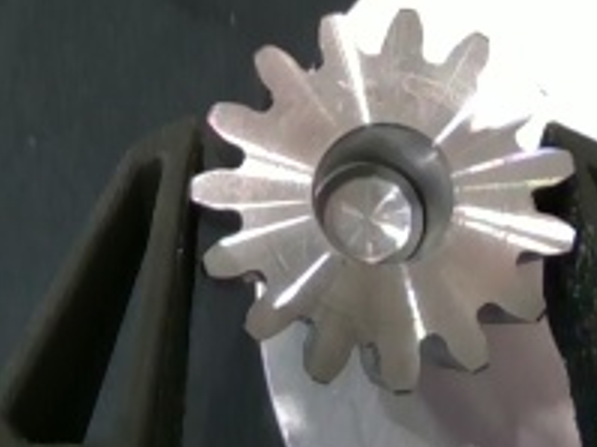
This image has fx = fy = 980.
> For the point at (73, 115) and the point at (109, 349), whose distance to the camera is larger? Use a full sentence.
Seen from the camera, of the point at (73, 115) and the point at (109, 349) the further one is the point at (73, 115).
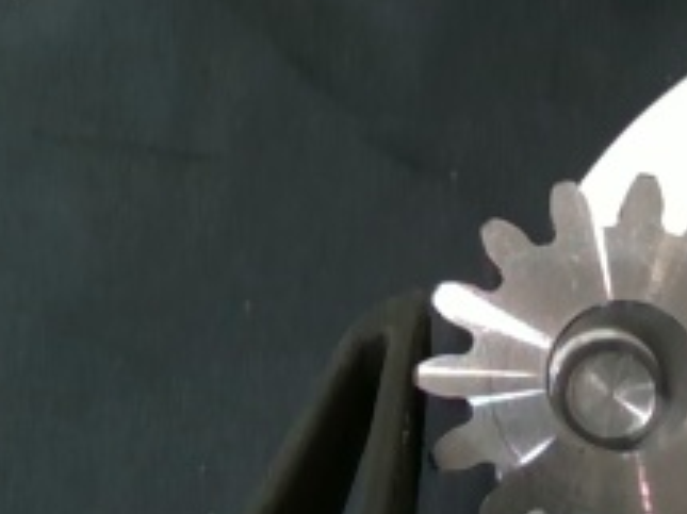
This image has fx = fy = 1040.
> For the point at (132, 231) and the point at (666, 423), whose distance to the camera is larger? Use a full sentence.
Seen from the camera, of the point at (132, 231) and the point at (666, 423) the further one is the point at (132, 231).
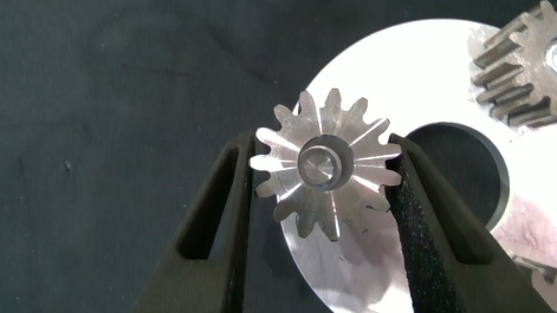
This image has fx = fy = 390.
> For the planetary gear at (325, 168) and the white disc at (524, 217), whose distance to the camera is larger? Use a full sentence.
Seen from the camera, of the planetary gear at (325, 168) and the white disc at (524, 217) the further one is the white disc.
